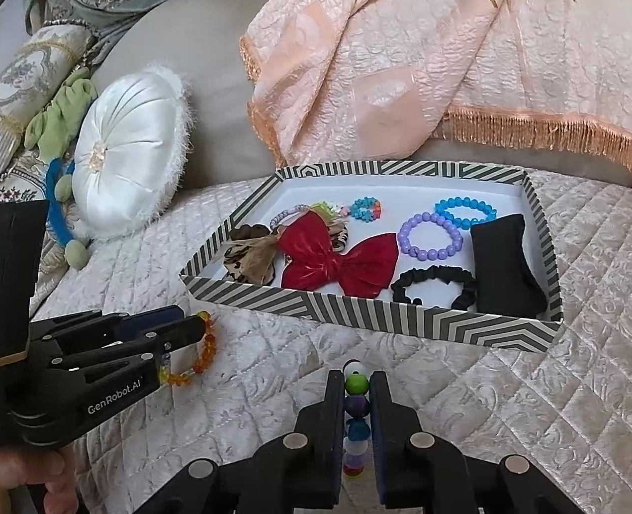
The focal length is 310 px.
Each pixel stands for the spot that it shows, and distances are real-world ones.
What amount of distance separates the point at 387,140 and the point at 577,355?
0.372 meters

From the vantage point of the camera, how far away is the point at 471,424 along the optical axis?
0.474 ft

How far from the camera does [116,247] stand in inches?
20.98

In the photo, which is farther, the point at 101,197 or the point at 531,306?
the point at 101,197

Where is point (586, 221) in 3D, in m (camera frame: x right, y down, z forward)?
(0.304, -0.056, 0.250)

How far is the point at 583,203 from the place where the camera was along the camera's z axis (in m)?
0.277

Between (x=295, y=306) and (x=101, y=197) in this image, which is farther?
(x=101, y=197)

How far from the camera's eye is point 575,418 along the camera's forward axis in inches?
4.65

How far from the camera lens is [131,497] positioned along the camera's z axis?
0.148 m

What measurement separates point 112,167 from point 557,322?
705 millimetres

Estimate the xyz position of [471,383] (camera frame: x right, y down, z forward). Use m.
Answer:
(0.099, 0.079, 0.166)

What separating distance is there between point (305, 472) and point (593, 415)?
189mm

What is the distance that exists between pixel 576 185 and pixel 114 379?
52.8 cm

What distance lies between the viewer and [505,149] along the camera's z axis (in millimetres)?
372

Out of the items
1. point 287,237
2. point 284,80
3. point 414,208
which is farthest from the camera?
point 284,80

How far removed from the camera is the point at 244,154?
1.963 ft

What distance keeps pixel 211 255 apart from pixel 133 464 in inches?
8.96

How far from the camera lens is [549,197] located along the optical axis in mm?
299

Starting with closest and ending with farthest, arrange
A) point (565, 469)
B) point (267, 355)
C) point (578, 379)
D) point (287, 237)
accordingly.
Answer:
point (565, 469) → point (578, 379) → point (267, 355) → point (287, 237)

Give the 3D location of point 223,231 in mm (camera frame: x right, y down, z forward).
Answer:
(-107, -32, 345)

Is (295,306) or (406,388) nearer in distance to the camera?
(406,388)

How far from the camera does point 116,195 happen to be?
0.510 m

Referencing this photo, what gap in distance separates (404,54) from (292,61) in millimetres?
166
